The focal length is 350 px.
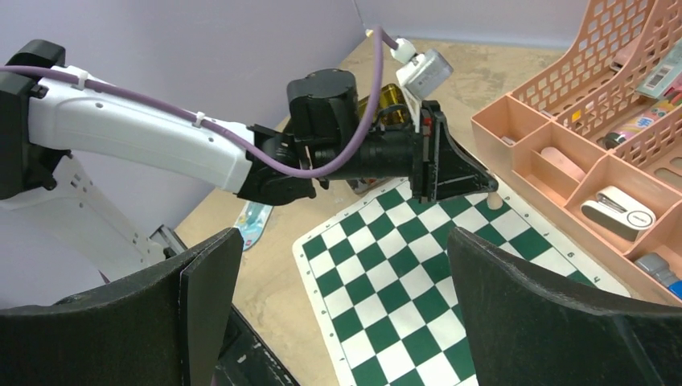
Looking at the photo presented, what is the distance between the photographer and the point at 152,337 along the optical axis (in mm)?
81

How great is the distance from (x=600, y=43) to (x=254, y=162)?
1.747 feet

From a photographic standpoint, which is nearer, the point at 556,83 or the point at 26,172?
the point at 26,172

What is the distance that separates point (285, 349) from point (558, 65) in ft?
1.837

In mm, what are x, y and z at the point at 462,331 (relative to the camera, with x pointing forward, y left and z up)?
(411, -135, -157)

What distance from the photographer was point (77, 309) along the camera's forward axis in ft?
0.206

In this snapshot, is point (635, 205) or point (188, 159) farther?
point (635, 205)

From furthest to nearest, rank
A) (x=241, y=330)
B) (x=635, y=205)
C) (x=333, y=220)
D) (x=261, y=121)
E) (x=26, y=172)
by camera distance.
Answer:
(x=261, y=121)
(x=333, y=220)
(x=241, y=330)
(x=635, y=205)
(x=26, y=172)

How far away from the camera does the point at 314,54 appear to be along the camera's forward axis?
2.934 ft

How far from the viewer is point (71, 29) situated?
0.576m

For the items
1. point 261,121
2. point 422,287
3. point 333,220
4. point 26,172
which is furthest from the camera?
point 261,121

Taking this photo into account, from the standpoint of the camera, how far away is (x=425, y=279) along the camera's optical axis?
0.468 m

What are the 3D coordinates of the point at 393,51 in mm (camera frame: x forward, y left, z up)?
(342, -45, 144)

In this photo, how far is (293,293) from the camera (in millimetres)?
544

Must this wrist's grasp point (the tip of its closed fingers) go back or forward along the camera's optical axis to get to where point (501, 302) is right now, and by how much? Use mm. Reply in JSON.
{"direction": "back", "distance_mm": 53}

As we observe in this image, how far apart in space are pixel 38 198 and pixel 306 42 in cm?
69.4

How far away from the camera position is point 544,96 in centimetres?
52.2

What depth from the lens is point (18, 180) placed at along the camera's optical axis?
11.59 inches

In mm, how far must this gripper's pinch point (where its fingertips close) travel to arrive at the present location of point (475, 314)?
60

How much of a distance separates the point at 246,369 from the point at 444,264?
315 mm

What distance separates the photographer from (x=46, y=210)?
34.3 centimetres

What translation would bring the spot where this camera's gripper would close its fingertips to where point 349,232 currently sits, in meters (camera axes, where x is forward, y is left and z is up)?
(0.417, -0.005, -0.040)

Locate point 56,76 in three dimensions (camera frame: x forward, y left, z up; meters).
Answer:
(0.285, 0.240, 0.101)

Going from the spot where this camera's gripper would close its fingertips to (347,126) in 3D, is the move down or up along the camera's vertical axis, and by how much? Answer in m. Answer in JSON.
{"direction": "up", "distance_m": 0.086}

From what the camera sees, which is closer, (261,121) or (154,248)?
(154,248)

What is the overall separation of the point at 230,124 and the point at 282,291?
29.3 centimetres

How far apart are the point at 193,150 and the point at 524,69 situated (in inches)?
23.06
